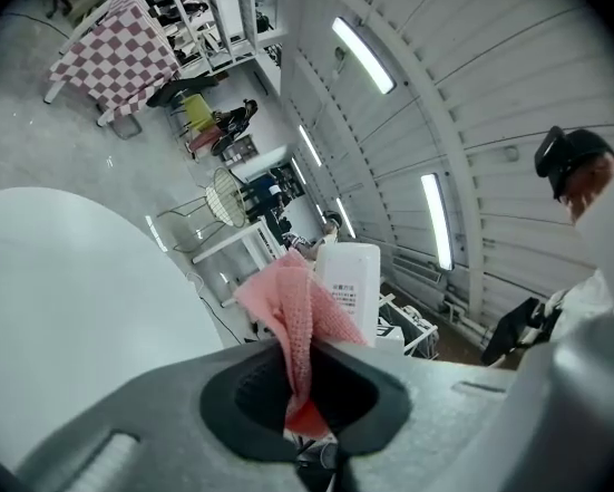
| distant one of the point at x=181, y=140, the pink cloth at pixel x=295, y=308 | point at x=181, y=140 |
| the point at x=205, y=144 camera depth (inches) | 100.5 |
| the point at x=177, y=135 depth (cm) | 212.9 |
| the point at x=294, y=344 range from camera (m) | 0.088 |
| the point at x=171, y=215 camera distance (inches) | 52.1 |
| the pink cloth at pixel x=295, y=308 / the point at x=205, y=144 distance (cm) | 361.9 |
